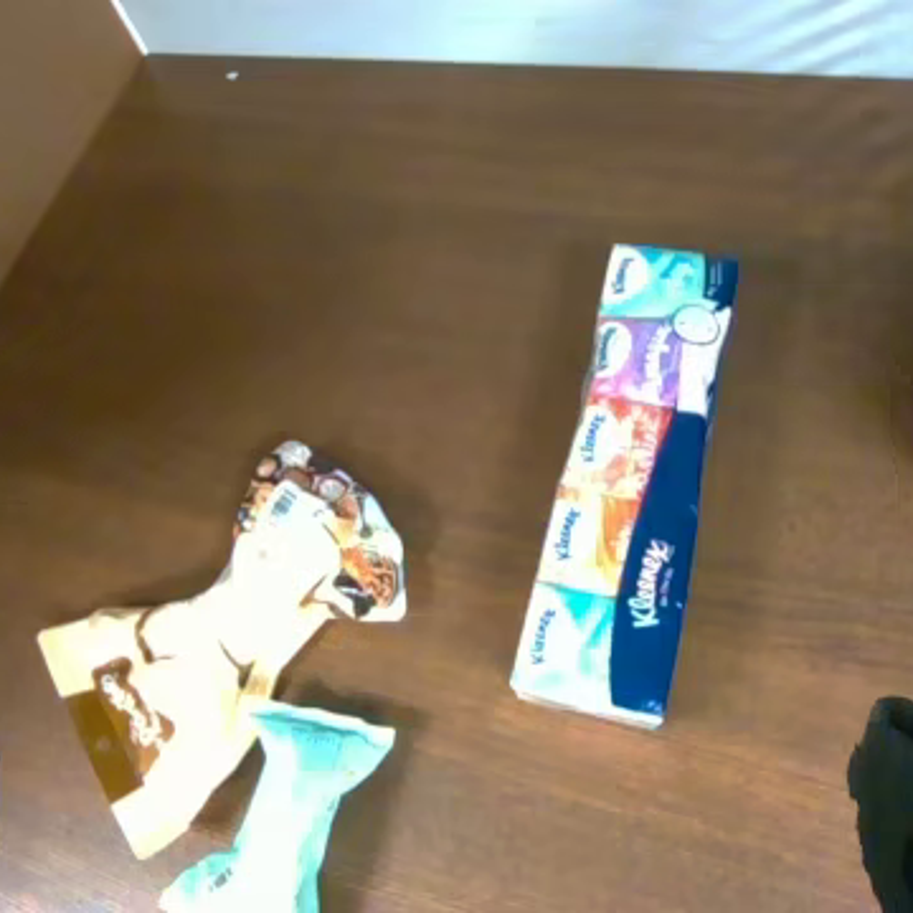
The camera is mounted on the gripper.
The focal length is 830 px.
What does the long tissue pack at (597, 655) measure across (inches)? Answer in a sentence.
To grasp the long tissue pack at (597, 655), the gripper must open about 2.7 inches.

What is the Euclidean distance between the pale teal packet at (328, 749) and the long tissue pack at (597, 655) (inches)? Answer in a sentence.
The vector from the pale teal packet at (328, 749) to the long tissue pack at (597, 655) has a length of 5.9 inches.

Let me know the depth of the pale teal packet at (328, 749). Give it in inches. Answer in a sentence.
The pale teal packet at (328, 749) is at a depth of 16.9 inches.

